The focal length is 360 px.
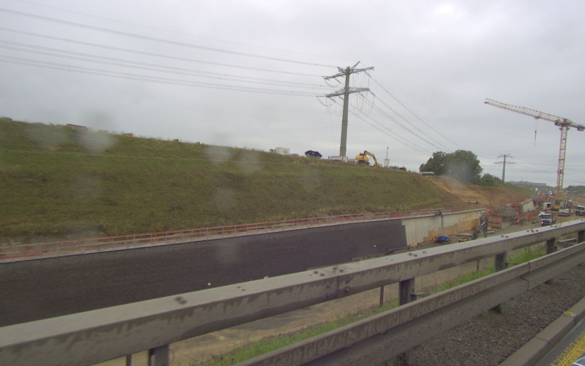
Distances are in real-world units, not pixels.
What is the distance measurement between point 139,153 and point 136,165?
668 cm

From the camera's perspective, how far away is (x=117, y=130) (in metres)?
60.2

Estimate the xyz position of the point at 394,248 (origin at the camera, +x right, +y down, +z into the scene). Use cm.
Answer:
(1865, 1143, 6442)

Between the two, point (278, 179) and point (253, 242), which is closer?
point (253, 242)

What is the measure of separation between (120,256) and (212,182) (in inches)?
792

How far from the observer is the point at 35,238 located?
3579cm

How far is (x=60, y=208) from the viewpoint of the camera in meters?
39.6

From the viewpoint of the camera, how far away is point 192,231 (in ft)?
145

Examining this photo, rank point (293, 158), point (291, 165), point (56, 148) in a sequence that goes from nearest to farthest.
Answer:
point (56, 148)
point (291, 165)
point (293, 158)

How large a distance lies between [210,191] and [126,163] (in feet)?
39.6

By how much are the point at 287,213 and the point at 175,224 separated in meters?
17.4

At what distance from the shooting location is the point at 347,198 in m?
67.4

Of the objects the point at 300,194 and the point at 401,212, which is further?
the point at 401,212

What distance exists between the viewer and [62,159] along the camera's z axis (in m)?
46.2

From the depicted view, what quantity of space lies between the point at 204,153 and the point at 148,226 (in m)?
24.8

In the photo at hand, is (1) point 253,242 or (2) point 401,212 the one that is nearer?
(1) point 253,242

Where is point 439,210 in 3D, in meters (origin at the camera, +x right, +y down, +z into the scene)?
(32.38, 5.78, 77.39)

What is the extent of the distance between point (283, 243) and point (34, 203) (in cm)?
2916

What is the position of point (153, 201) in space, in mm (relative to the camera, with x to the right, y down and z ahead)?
(-17909, 2252, 46136)

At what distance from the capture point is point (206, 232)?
139 feet

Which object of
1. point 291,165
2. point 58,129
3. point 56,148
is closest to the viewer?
point 56,148

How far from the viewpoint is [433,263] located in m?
53.2

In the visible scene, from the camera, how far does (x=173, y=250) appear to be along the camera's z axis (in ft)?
131
